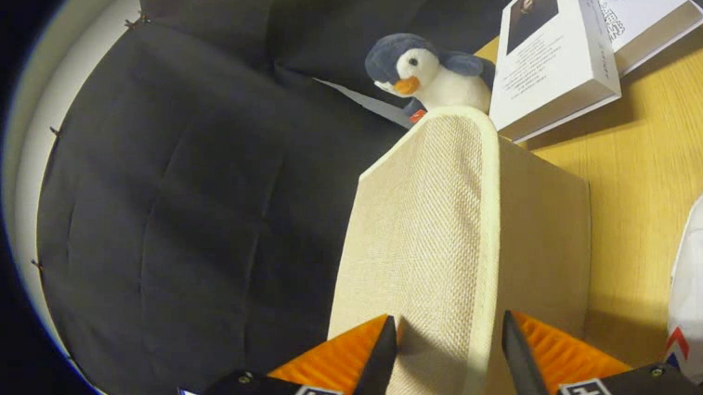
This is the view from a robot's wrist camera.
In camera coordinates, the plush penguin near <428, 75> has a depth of 35.9 cm.
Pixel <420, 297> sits 14.3 cm from the camera.
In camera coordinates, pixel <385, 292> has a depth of 18.1 cm.
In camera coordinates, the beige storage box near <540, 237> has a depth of 17.1 cm.
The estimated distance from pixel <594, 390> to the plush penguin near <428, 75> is 40.0 cm.
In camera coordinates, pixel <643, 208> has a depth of 15.3 cm.
